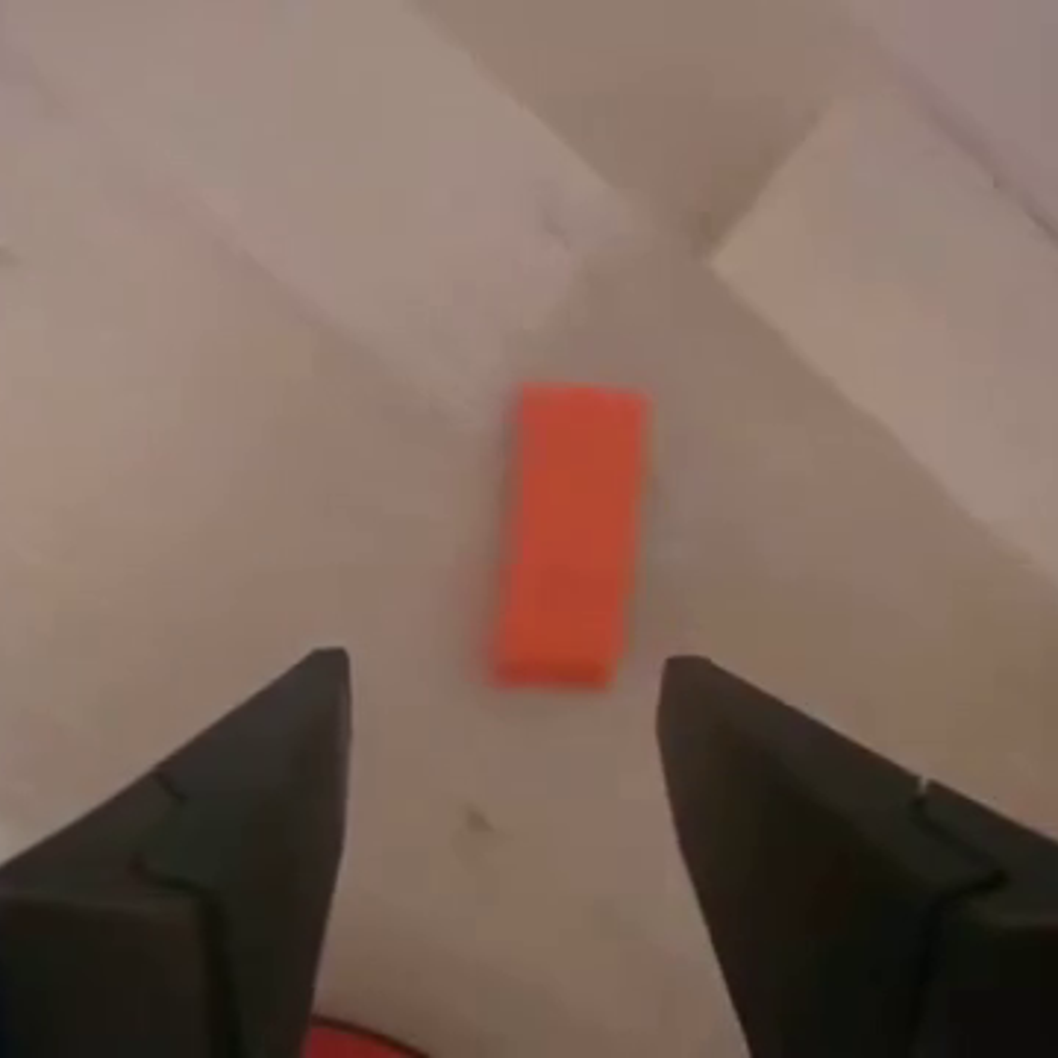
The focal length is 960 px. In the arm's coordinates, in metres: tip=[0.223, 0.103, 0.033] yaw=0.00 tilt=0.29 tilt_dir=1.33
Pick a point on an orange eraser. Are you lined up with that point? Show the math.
Orange eraser: pixel (568, 536)
Where the gripper would land: (469, 620)
Offset right in the image ≈ 0.016 m
Offset up in the image ≈ 0.014 m
Image right, in the arm's axes = (cos(yaw), sin(yaw)) = (cos(0.00), sin(0.00)) = (1.000, 0.000)
Image up, in the arm's axes = (-sin(yaw), cos(yaw)) = (0.000, 1.000)
Move = offset right * image right + offset up * image up = 0.016 * (1.000, 0.000) + 0.014 * (0.000, 1.000) = (0.016, 0.014) m
Target = tip + move = (0.223, 0.103) + (0.016, 0.014) = (0.239, 0.117) m
Length of the move = sqrt(0.016^2 + 0.014^2) = 0.021 m
Lined up (within 0.02 m)? 0.021 >= 0.02, so no
